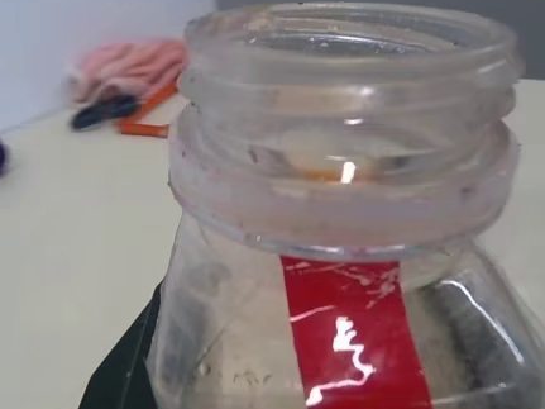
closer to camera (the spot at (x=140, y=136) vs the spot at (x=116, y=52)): spot at (x=140, y=136)
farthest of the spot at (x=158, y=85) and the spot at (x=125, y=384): spot at (x=158, y=85)
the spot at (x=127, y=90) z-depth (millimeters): 603
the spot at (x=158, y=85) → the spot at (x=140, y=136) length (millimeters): 127
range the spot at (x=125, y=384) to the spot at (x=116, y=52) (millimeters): 641
